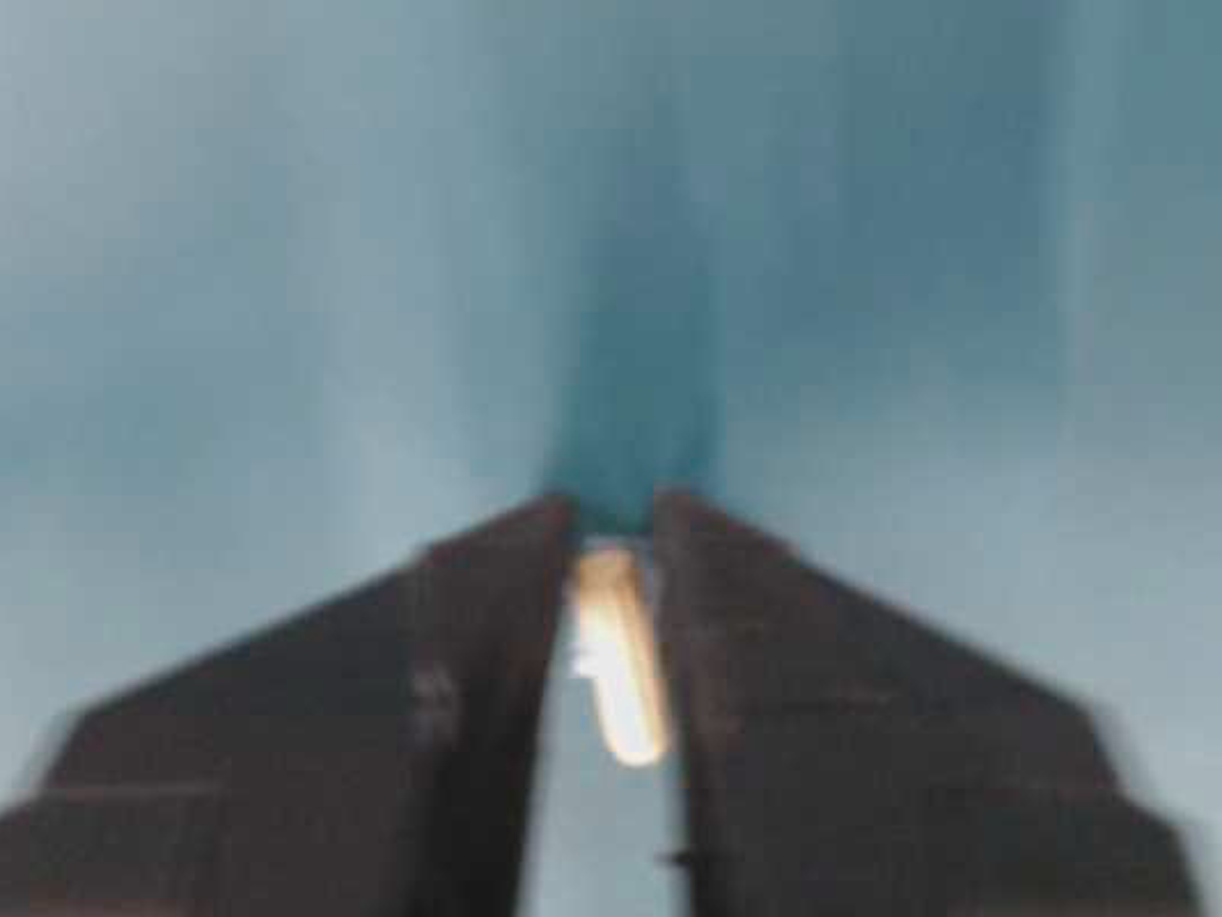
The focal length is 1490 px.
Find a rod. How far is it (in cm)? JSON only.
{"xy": [620, 652], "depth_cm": 17.6}
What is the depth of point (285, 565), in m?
0.18
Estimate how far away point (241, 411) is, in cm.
17.4
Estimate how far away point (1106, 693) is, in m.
0.18
